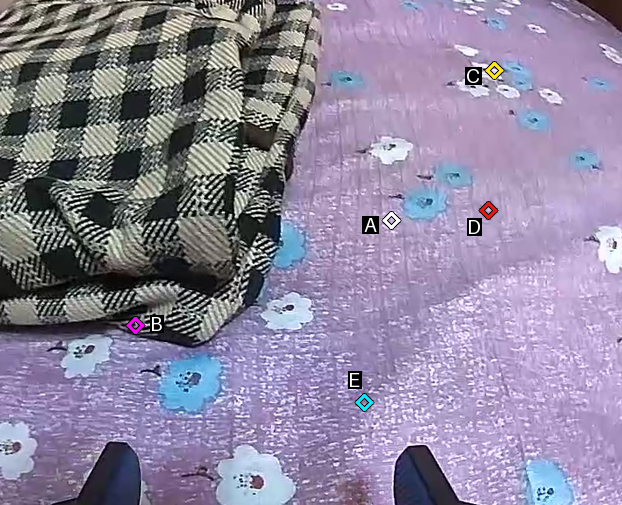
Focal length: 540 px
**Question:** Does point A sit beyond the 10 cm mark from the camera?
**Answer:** yes

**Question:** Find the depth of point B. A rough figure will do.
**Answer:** Roughly 18 cm.

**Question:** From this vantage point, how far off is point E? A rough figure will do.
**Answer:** Maybe 16 cm.

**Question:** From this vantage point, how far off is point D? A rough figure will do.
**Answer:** 24 cm from the camera.

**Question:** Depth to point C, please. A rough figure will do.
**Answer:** About 36 cm.

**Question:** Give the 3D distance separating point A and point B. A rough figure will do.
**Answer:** They're about 12 cm apart.

